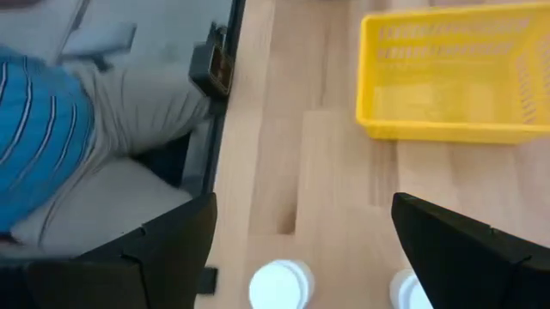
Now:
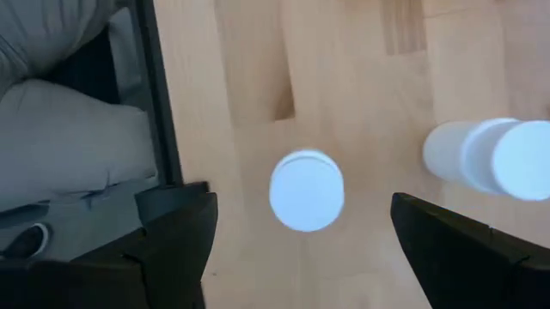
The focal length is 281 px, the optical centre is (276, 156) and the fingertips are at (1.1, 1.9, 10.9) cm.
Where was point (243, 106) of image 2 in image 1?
[258, 218]
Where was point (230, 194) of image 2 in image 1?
[232, 282]
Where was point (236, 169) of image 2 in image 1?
[241, 264]
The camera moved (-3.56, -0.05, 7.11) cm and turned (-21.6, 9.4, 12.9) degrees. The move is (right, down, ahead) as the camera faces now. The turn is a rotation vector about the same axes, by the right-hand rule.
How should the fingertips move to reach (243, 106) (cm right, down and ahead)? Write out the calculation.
In image 1: (258, 218)
Lens distortion: small
Corrected for the turn = (258, 218) rotated by (21.6, -9.4, -12.9) degrees = (214, 119)
Shift in x = 214 - 243 = -29 px
Pixels from centre = 214 - 276 = -62 px
Depth = (focal length * move right - pixels from centre * move ahead) / shift = (281 * (-3.56) - (-62) * 7.11) / (-29) = (-1000.36 - (-440.82)) / (-29) = -559.54 / (-29) = 19.3 cm
Right of the camera = (x - centre x) * depth / focal length = (243 - 276) * 19.3 / 281 = -2.3 cm
Down from the camera = (y - centre y) * depth / focal length = (106 - 156) * 19.3 / 281 = -3.4 cm
Offset = (right, down, depth) - fingertips = (-2.3, -3.4, 19.3) - (1.1, 1.9, 10.9) = (-3.4, -5.3, 8.4) cm
Between the fingers? no
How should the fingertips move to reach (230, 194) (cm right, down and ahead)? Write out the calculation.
In image 1: (232, 282)
Lens distortion: small
Corrected for the turn = (232, 282) rotated by (21.6, -9.4, -12.9) degrees = (206, 182)
Shift in x = 206 - 230 = -24 px
Pixels from centre = 206 - 276 = -70 px
Depth = (focal length * move right - pixels from centre * move ahead) / shift = (281 * (-3.56) - (-70) * 7.11) / (-24) = (-1000.36 - (-497.7)) / (-24) = -502.66 / (-24) = 20.9 cm
Right of the camera = (x - centre x) * depth / focal length = (230 - 276) * 20.9 / 281 = -3.4 cm
Down from the camera = (y - centre y) * depth / focal length = (194 - 156) * 20.9 / 281 = 2.8 cm
Offset = (right, down, depth) - fingertips = (-3.4, 2.8, 20.9) - (1.1, 1.9, 10.9) = (-4.5, 0.9, 10.0) cm
Between the fingers? no
